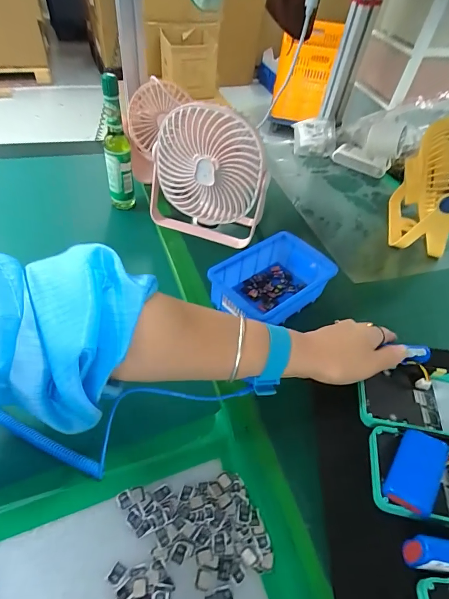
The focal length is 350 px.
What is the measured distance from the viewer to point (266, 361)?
0.319 m

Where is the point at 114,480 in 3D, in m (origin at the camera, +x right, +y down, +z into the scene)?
(-0.103, 0.170, 0.311)

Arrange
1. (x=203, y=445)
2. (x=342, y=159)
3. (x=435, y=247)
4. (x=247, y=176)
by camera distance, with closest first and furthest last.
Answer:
(x=203, y=445)
(x=247, y=176)
(x=435, y=247)
(x=342, y=159)

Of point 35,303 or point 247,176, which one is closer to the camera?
point 35,303

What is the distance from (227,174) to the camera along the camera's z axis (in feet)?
1.556

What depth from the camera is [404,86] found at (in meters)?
0.725

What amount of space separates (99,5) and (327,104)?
5.748 ft

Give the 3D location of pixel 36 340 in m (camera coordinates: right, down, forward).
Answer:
(-0.119, 0.027, 0.216)

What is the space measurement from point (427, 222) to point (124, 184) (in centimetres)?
45.9

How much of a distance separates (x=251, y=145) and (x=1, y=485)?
451 millimetres

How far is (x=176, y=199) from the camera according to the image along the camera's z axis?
0.532m

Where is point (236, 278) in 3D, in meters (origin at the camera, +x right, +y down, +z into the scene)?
(0.014, -0.026, 0.463)

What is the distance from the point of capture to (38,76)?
2.090m

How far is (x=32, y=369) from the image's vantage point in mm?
212

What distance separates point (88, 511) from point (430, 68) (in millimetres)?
895

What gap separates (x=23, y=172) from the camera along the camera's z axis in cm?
66.2

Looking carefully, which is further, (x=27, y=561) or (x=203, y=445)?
(x=203, y=445)

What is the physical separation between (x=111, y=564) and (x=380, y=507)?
230 mm

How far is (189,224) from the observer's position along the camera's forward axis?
0.559 meters

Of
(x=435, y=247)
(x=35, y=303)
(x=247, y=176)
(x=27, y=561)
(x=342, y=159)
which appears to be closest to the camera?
(x=35, y=303)

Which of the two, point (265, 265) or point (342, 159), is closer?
point (265, 265)

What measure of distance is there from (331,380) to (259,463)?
0.105 m

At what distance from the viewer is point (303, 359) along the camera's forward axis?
324 mm
